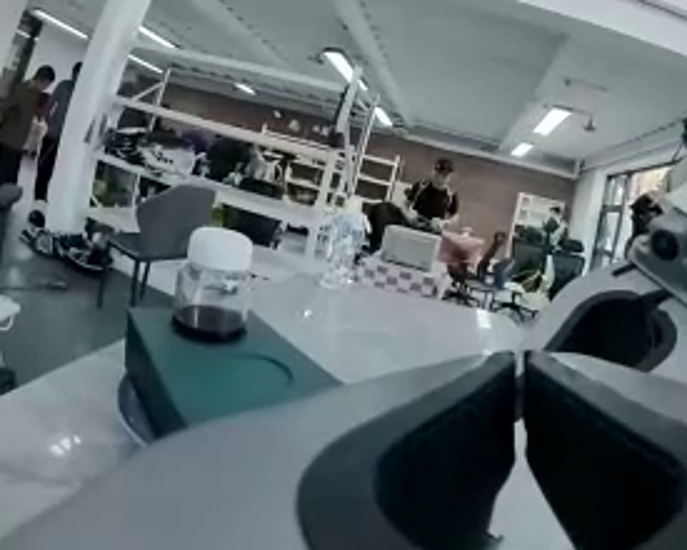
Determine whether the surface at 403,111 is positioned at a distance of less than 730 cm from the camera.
Yes
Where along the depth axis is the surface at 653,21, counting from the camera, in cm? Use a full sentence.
The surface at 653,21 sits 147.8 cm from the camera.
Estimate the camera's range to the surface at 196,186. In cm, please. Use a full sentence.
From where the picture was taken, the surface at 196,186 is about 210.0 cm away.
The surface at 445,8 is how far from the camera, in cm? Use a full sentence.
In this image, the depth of the surface at 445,8 is roughly 276.0 cm.
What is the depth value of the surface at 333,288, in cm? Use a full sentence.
Relative to the camera, the surface at 333,288 sits at a depth of 113.7 cm.
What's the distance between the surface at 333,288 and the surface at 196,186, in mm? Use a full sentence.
Taking depth into account, the surface at 333,288 and the surface at 196,186 are 1316 mm apart.
